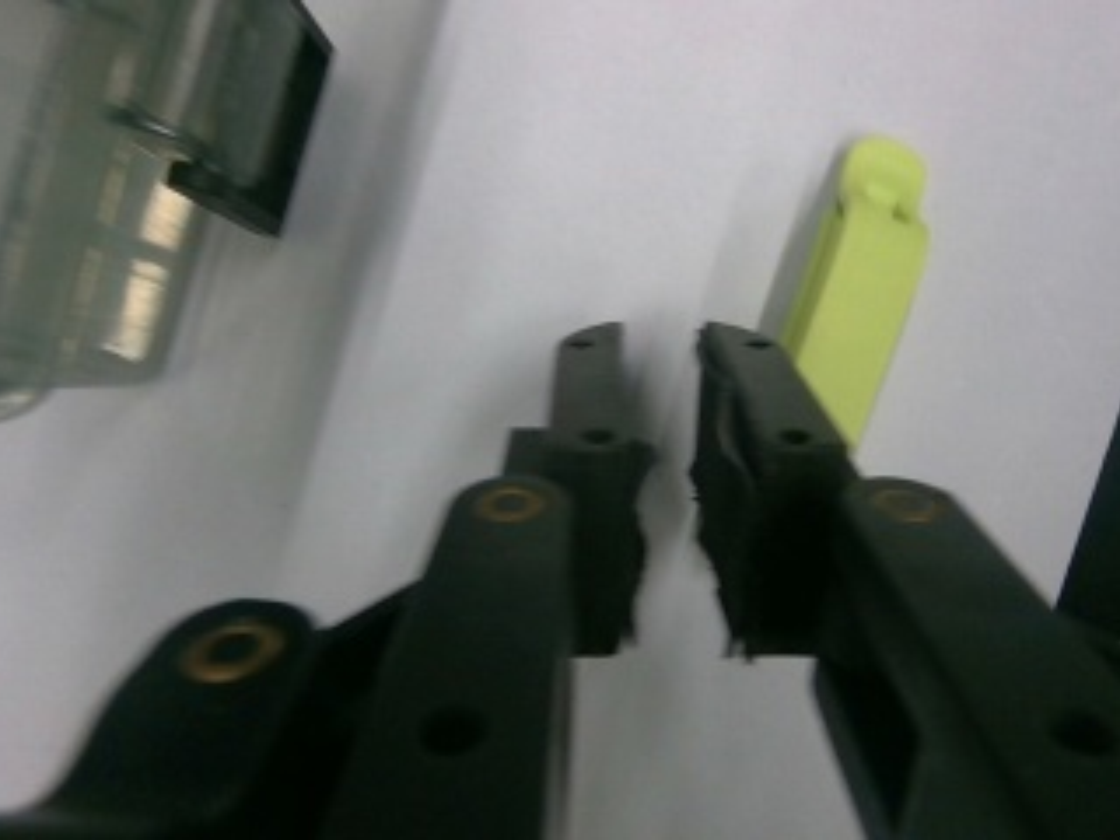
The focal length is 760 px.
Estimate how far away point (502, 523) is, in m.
0.07
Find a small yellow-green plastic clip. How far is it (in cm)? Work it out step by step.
Pixel: (841, 327)
Endpoints: (805, 270), (908, 306)
Size in the image = sqrt((908 - 805)^2 + (306 - 270)^2) = 109 px
Real size: about 1.6 cm
Distance = focal length * real size / size in the image = 760 * 1.6 / 109 = 11.2 cm
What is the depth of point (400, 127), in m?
0.11
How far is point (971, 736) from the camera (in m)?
0.05
